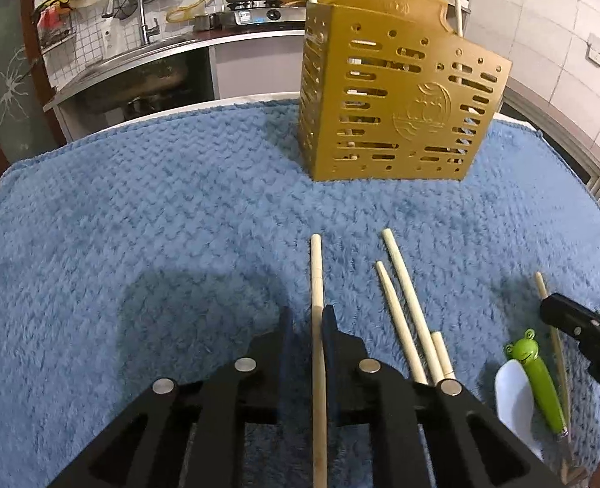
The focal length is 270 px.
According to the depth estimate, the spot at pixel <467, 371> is five inches from the camera.
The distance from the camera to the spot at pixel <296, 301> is six inches.
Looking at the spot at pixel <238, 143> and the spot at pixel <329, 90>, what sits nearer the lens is the spot at pixel <329, 90>.
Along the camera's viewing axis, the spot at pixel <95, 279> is five inches out.
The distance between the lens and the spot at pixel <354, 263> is six inches.
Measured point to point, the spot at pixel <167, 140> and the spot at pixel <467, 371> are twelve inches apart.
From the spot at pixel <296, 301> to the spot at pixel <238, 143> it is six inches.
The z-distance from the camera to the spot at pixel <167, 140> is nine inches.
